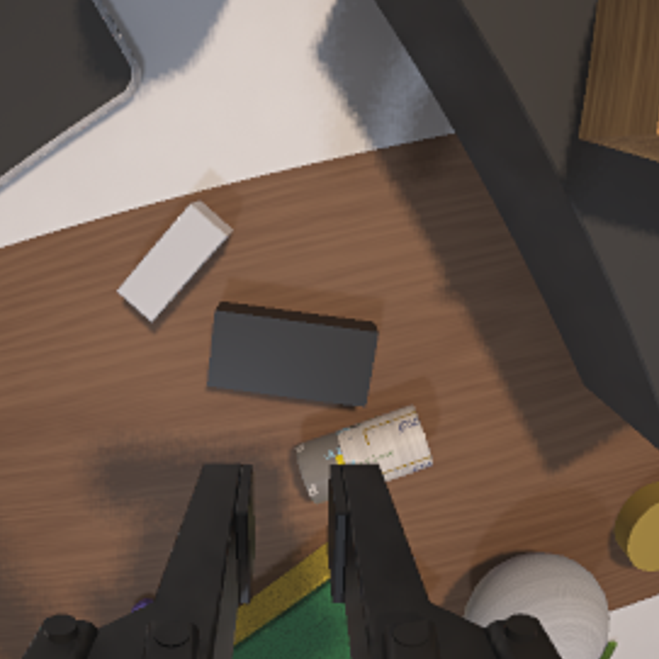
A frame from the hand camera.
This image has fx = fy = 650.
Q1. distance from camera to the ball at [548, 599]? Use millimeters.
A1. 238 millimeters.

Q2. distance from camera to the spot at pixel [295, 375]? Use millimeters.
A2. 246 millimeters.

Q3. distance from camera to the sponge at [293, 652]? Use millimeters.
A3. 259 millimeters.

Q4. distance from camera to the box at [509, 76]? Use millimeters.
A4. 155 millimeters.

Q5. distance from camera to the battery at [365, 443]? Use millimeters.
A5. 248 millimeters.

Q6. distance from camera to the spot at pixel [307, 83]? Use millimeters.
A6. 236 millimeters.

